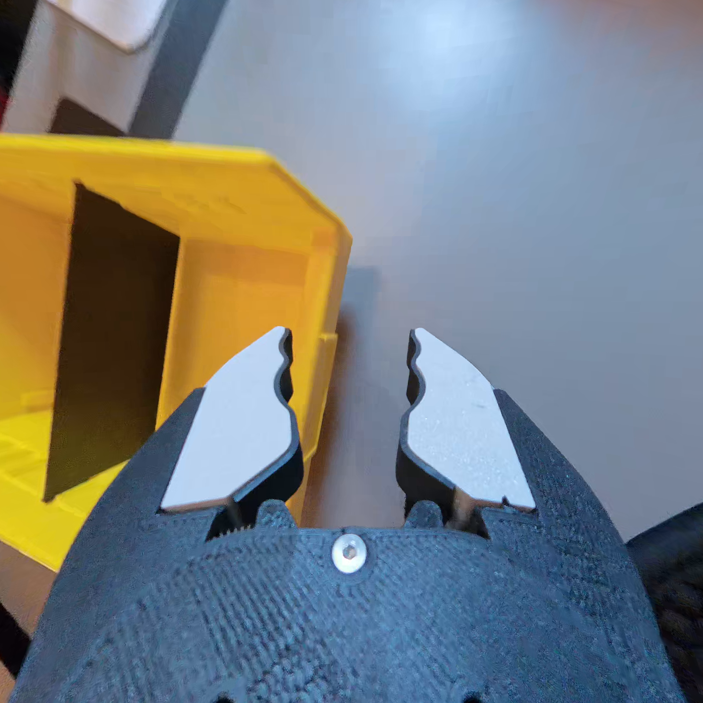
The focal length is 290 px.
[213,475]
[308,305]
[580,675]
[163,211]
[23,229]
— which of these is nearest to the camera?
[580,675]

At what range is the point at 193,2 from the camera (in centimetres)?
22.9

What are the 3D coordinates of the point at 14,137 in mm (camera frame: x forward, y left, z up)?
(142, 162, 103)

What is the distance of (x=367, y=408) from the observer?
0.211 m

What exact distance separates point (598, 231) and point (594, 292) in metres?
0.034

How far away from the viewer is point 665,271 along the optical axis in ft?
0.526

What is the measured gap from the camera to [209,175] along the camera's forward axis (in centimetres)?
12.7

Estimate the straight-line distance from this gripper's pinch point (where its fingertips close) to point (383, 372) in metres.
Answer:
0.070

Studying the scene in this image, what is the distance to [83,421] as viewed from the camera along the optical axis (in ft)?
0.646

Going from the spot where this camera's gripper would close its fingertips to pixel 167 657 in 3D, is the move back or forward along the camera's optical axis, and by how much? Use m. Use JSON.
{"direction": "back", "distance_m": 0.105}

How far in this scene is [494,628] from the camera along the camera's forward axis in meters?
0.042

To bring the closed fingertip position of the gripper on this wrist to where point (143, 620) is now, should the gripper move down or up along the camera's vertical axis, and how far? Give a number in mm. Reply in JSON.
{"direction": "down", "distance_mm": 48}

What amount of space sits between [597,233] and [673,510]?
16.1 centimetres

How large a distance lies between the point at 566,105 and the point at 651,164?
0.057m

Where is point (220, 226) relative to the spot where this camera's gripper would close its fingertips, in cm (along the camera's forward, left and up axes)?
(4.9, 8.5, 7.2)

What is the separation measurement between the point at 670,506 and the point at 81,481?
368mm

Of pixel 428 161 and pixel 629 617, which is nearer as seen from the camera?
pixel 629 617

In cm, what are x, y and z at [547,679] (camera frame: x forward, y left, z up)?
(3.8, -2.5, -4.2)

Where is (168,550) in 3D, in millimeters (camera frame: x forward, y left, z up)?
(53, 33, -36)

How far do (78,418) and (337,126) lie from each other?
26.3cm

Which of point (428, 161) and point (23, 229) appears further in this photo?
point (23, 229)

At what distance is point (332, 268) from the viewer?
0.510 ft

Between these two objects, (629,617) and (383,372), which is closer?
(629,617)

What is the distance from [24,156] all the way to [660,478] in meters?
0.382

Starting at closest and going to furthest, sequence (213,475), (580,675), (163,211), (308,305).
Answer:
(580,675), (213,475), (308,305), (163,211)

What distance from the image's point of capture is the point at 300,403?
162 mm

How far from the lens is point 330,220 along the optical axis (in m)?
0.147
